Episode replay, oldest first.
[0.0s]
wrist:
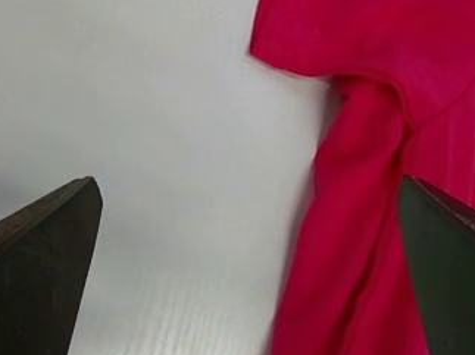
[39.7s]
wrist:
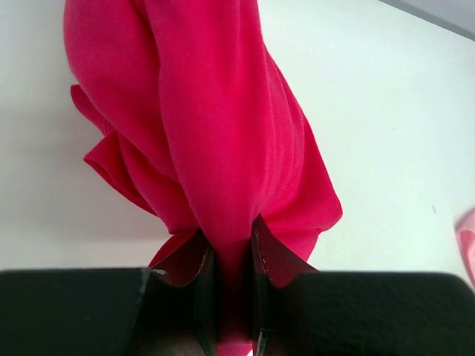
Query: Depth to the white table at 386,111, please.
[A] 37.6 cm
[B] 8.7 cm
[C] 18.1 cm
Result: [A] 37.6 cm
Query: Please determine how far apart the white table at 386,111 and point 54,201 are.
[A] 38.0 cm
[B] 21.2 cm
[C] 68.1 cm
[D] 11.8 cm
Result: [A] 38.0 cm
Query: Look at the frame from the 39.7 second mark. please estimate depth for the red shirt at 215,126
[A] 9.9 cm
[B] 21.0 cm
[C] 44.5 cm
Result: [A] 9.9 cm
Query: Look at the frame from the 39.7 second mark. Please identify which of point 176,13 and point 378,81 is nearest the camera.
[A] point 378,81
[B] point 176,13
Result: [B] point 176,13
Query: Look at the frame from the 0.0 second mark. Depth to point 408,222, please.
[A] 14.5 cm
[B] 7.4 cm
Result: [A] 14.5 cm
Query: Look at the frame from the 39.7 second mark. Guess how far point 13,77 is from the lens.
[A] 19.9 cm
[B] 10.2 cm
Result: [A] 19.9 cm
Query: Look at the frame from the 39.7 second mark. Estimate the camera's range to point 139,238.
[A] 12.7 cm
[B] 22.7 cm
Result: [B] 22.7 cm
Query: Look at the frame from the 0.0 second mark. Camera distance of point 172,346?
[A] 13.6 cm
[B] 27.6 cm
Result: [B] 27.6 cm
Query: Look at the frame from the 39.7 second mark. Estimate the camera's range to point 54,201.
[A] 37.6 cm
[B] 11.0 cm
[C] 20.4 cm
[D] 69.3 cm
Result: [C] 20.4 cm
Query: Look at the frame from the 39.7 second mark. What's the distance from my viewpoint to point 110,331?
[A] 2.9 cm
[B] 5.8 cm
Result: [A] 2.9 cm
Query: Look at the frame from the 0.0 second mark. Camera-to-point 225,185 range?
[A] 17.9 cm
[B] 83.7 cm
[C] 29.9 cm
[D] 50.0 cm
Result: [C] 29.9 cm
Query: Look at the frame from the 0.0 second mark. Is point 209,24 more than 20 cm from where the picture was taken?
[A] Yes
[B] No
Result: [A] Yes
